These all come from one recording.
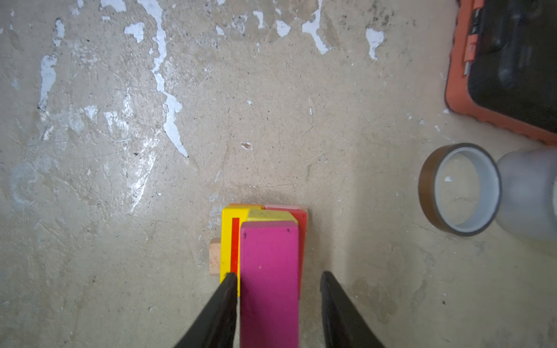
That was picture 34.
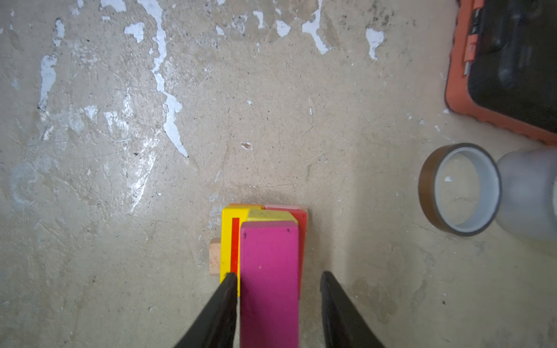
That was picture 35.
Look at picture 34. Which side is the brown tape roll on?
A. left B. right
B. right
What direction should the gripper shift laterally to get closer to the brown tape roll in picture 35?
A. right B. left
A. right
